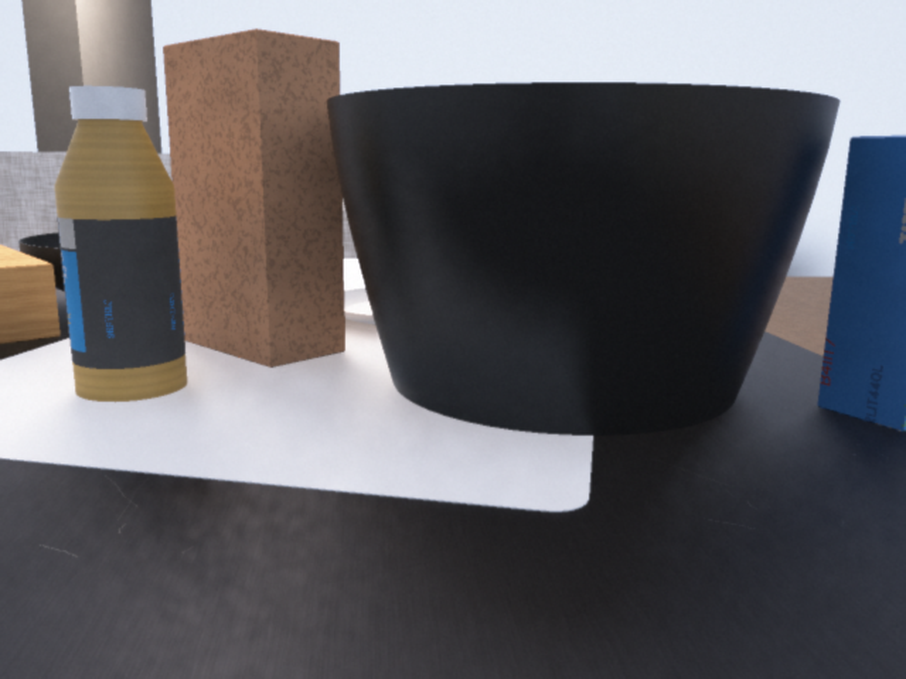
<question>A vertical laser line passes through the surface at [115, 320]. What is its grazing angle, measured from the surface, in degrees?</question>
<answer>0</answer>
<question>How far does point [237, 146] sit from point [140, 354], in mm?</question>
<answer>118</answer>
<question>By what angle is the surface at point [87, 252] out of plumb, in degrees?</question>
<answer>0</answer>
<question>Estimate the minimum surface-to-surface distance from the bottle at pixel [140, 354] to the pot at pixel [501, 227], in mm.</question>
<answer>73</answer>
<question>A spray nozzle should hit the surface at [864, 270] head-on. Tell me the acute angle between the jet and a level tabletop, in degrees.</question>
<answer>0</answer>
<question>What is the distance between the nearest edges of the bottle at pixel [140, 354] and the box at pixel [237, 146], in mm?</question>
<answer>40</answer>
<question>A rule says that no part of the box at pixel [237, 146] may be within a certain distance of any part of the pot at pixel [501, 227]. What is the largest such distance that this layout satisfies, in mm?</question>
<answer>12</answer>
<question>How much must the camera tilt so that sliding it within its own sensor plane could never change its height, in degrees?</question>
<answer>77</answer>
